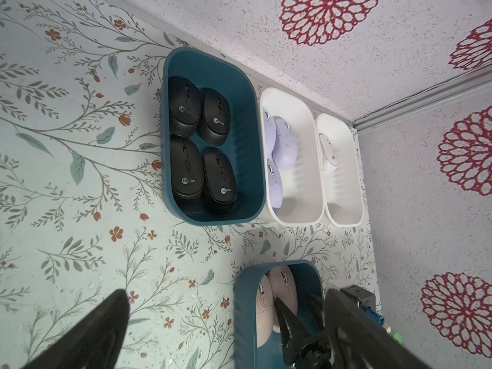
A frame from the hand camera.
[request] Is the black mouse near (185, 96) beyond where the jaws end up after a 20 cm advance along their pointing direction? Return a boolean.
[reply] True
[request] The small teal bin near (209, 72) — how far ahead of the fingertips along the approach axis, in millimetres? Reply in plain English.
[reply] Along where the gripper points, the separation between its tips and the small teal bin near (209, 72) is 328 mm.
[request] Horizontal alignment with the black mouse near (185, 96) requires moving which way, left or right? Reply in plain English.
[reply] The black mouse near (185, 96) lies to the gripper's left.
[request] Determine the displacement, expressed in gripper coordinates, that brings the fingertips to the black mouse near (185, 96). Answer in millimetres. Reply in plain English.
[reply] The fingertips will meet the black mouse near (185, 96) after a gripper-frame move of 71 mm left, 55 mm up and 292 mm forward.
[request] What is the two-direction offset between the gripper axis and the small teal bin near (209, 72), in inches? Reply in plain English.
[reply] To line the gripper up with the small teal bin near (209, 72) in its own frame, it should move 1.3 in left and 3.4 in up.
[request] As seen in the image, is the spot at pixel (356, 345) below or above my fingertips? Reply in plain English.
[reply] The spot at pixel (356, 345) appears below the fingertips in the image.
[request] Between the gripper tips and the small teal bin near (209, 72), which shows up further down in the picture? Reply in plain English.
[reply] In the picture, the gripper tips appear further down.
